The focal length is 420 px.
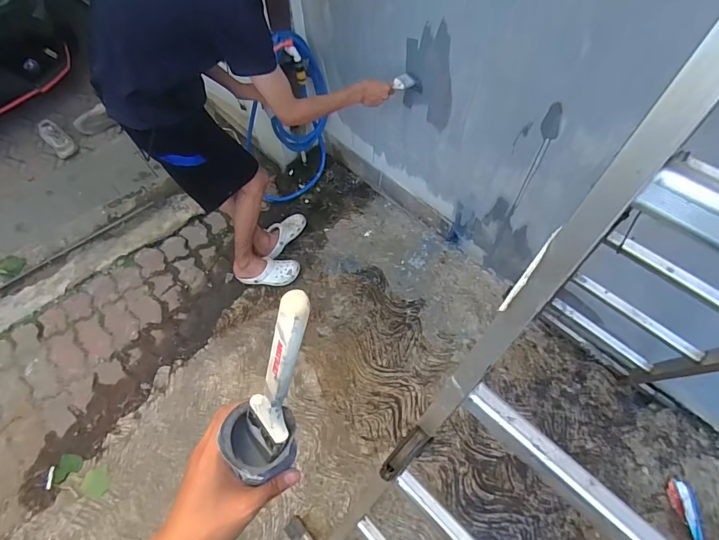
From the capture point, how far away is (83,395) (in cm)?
151.7

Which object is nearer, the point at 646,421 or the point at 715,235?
the point at 715,235

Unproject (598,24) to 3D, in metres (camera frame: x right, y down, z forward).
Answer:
(0.510, -0.528, 0.948)

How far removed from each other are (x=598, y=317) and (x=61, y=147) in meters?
2.666

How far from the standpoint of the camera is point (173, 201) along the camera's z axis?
6.372ft

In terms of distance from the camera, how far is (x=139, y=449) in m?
1.427

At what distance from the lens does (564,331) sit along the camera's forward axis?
1.640m

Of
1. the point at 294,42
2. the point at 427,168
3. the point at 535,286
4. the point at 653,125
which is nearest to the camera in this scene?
the point at 653,125

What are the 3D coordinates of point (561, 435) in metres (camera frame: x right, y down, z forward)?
(0.677, 0.559, 1.474)

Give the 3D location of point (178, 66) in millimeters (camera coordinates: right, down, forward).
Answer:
(-453, -506, 1012)

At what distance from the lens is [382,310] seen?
171.0cm

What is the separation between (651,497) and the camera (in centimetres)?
138.2

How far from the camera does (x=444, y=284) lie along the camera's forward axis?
1753 millimetres

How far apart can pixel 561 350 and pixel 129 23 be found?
5.547ft

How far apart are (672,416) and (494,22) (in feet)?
4.567

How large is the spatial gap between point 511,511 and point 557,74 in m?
1.280

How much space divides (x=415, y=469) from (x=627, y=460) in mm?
683

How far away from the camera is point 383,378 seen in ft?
5.169

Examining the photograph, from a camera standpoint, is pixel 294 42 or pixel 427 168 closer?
pixel 294 42

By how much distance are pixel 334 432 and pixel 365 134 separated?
119.6cm

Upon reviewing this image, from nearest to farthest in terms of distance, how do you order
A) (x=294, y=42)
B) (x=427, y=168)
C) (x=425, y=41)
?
(x=425, y=41), (x=294, y=42), (x=427, y=168)

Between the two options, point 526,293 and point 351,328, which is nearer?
point 526,293

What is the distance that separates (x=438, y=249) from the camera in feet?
6.065
